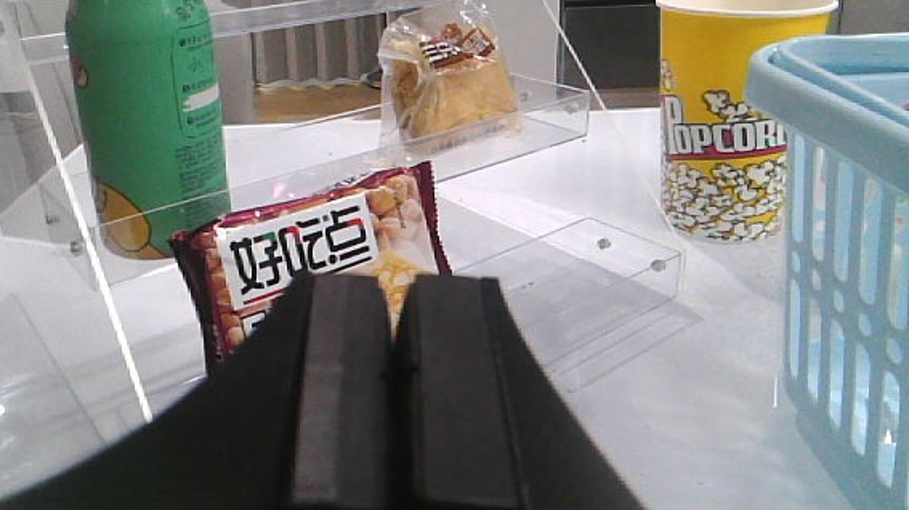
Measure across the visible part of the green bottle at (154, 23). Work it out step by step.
Physical size ≈ 6.3 cm
Edges: (66, 34), (210, 17)
Apparent size = √((210 − 66)² + (34 − 17)²) = 145 px
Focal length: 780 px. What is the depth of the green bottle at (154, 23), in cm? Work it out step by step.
Distance = focal length × physical size ÷ apparent size = 780 × 6.3 ÷ 145 = 33.9 cm
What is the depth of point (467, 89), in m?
0.49
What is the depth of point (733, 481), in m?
0.37
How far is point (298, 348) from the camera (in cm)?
9.3
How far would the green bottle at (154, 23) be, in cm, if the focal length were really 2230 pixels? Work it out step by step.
Distance = focal length × physical size ÷ apparent size = 2230 × 6.3 ÷ 145 = 96.9 cm
